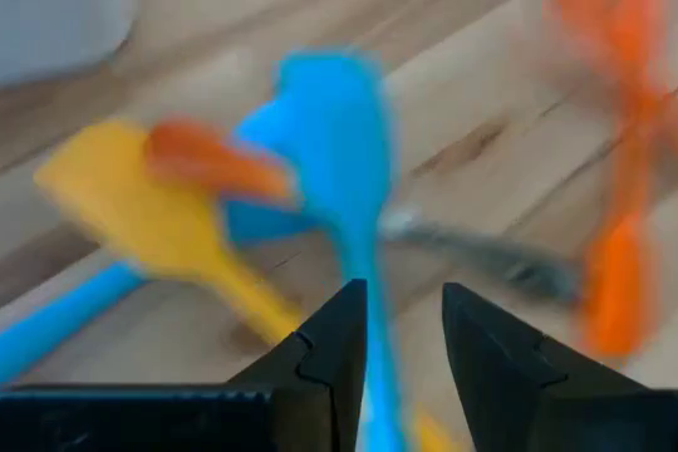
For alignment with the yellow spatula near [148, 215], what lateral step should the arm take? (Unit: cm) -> left by 8.9 cm
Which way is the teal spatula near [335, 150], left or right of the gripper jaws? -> left
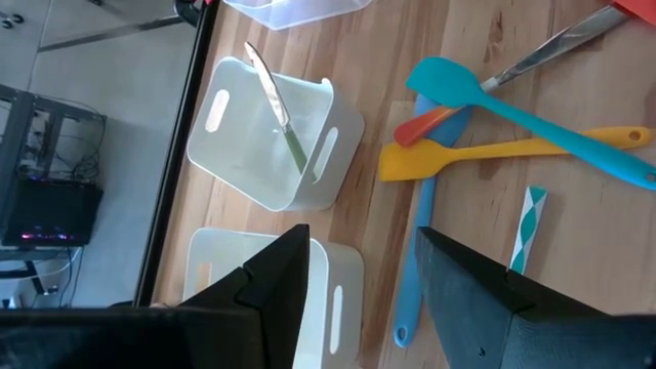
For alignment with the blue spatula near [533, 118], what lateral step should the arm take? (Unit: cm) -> right by 15.4 cm
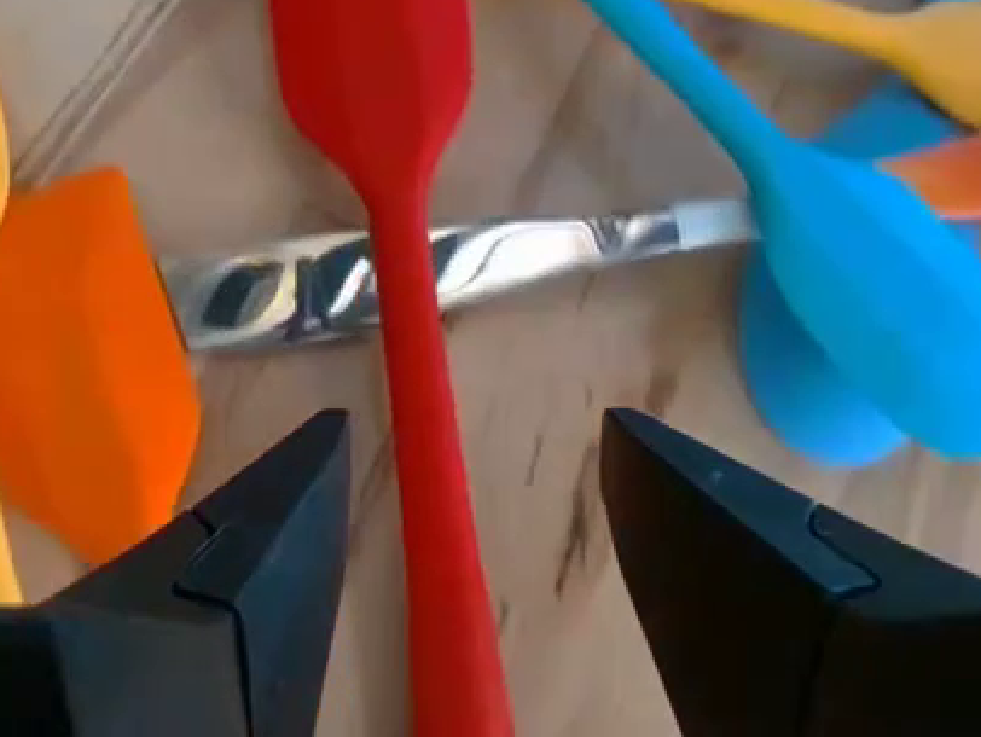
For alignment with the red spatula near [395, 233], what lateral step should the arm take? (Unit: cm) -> left by 1.4 cm
